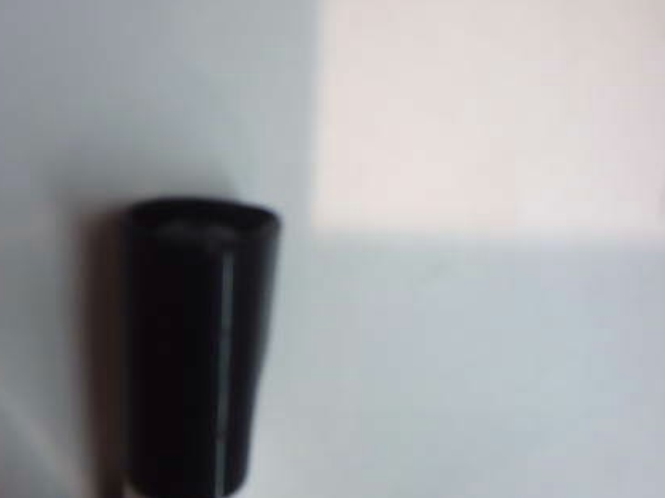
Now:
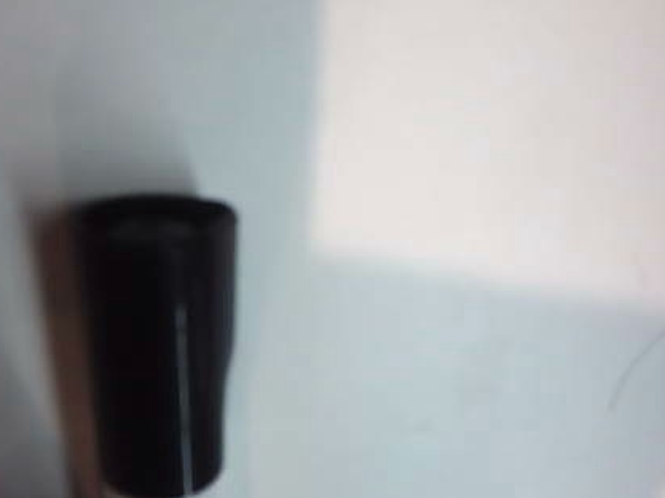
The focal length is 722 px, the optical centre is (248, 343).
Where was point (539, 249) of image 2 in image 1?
[545, 51]
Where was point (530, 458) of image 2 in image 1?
[588, 317]
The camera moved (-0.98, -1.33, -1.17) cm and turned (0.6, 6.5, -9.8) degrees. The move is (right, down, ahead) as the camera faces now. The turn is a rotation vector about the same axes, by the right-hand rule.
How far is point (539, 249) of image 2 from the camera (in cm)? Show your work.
In image 1: (545, 51)
Lens distortion: small
With the camera's turn undone = (545, 51) rotated by (-0.6, -6.5, 9.8) degrees = (494, 117)
Shift in y = 117 - 249 = -132 px
Pixels from centre = 117 - 343 = -226 px
Depth = (focal length * move down - pixels from centre * move ahead) / shift = (722 * (-1.33) - (-226) * (-1.17)) / (-132) = (-960.26 - 264.42) / (-132) = -1224.68 / (-132) = 9.3 cm
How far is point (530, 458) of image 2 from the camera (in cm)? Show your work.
In image 1: (588, 317)
Lens distortion: small
With the camera's turn undone = (588, 317) rotated by (-0.6, -6.5, 9.8) degrees = (492, 374)
Shift in y = 374 - 458 = -84 px
Pixels from centre = 374 - 343 = 31 px
Depth = (focal length * move down - pixels from centre * move ahead) / shift = (722 * (-1.33) - 31 * (-1.17)) / (-84) = (-960.26 - (-36.27)) / (-84) = -923.99 / (-84) = 11.0 cm
